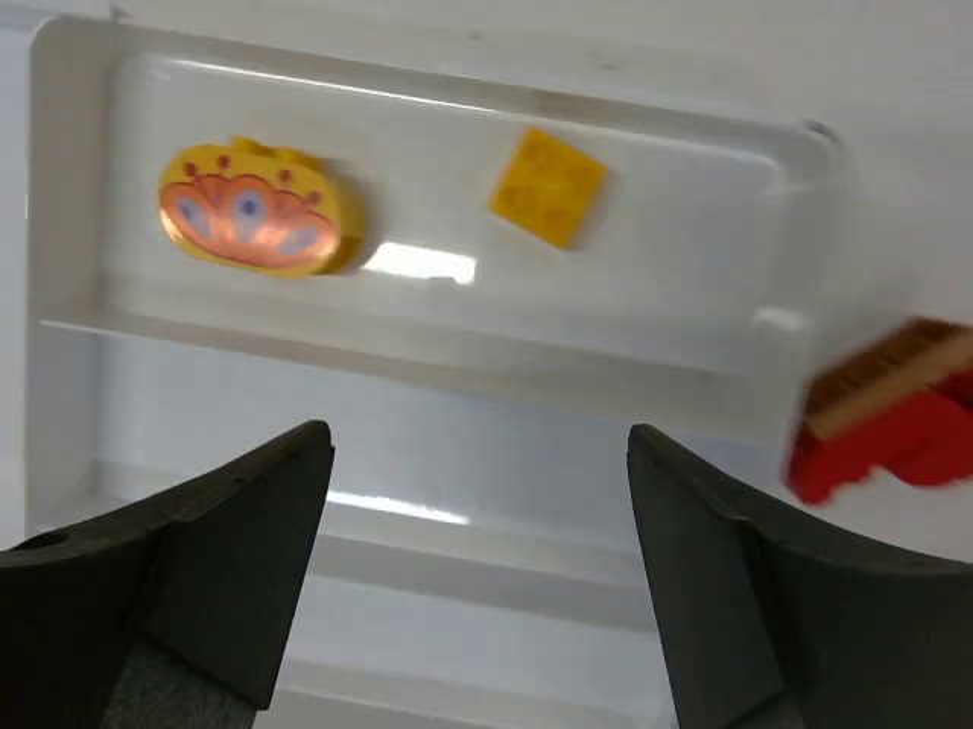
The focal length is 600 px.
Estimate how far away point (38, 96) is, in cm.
19.2
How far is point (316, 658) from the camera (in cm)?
26.2
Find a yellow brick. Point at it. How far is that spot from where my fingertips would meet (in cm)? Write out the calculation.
Where the fingertips would meet: at (476, 437), depth: about 14.9 cm
Yellow brick: at (549, 189), depth: about 20.4 cm
Forward = object depth - fingertip depth = 20.4 - 14.9 = 5.5 cm
Right of the fingertips: about 2.3 cm
Down from the fingertips: about -7.8 cm
Straight-line distance = sqrt(forward^2 + right^2 + down^2) = sqrt(5.5^2 + 2.3^2 + (-7.8)^2) = 9.8 cm
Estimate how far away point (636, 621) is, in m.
0.25
